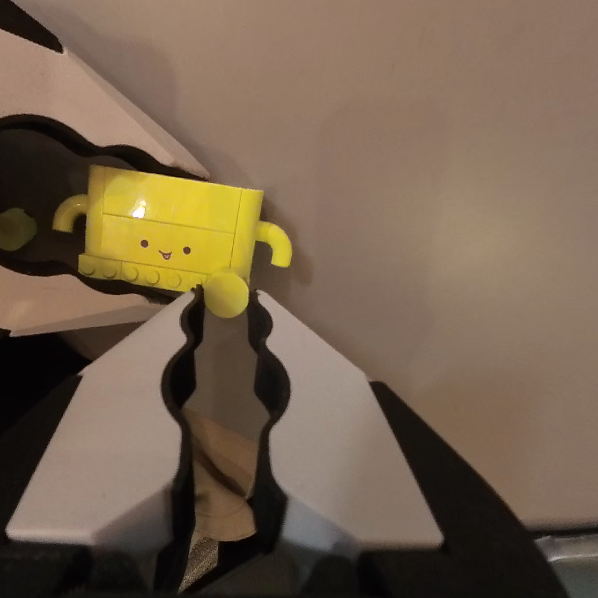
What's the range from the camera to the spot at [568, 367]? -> around 24.0 cm
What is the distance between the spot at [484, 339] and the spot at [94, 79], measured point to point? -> around 20.1 cm
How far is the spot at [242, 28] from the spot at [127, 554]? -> around 17.2 cm
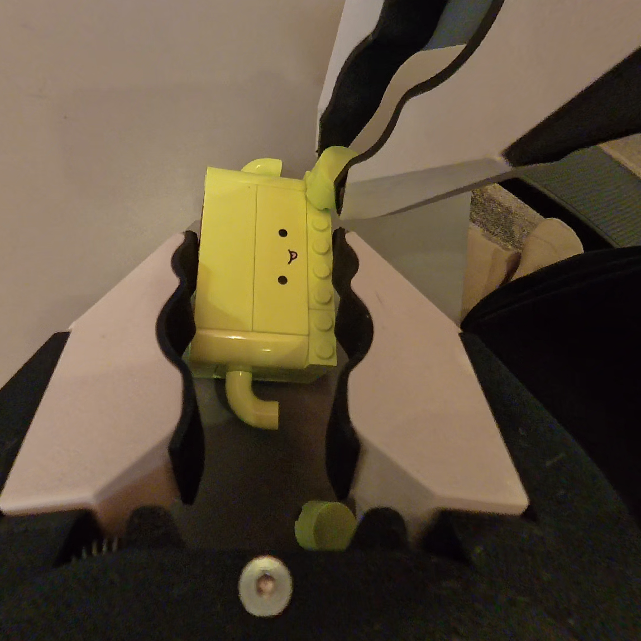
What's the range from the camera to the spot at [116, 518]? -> around 6.4 cm
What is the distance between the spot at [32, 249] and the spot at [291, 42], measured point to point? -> around 16.6 cm
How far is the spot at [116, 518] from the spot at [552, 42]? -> around 9.4 cm
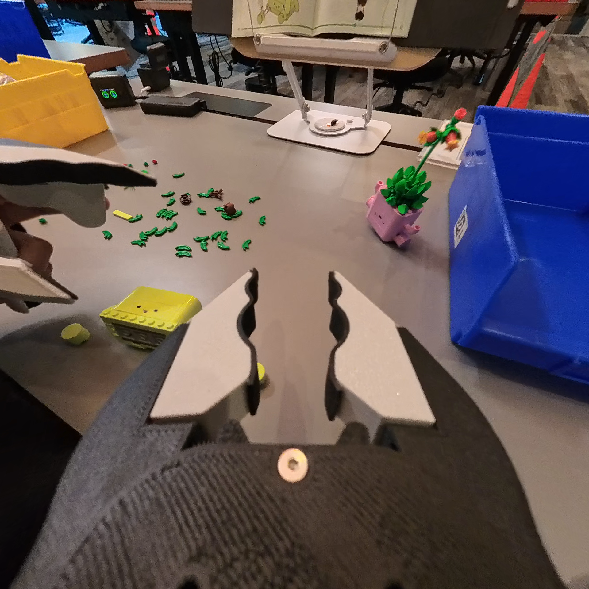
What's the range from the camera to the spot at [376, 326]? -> around 9.2 cm
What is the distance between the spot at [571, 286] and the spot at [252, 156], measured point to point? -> around 47.8 cm
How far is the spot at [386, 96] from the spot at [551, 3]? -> around 198.7 cm
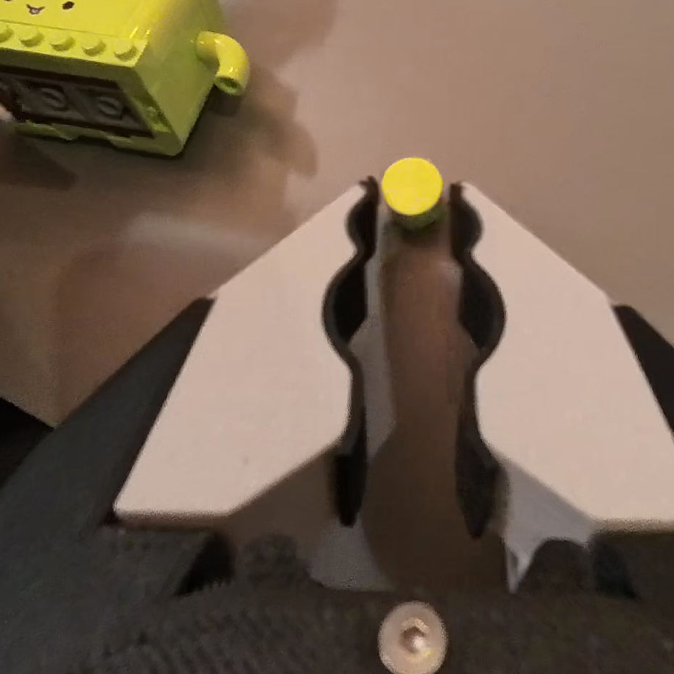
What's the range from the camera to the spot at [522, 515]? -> around 7.2 cm
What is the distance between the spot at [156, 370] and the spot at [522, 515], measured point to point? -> around 5.2 cm
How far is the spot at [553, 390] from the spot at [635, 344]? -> around 1.7 cm
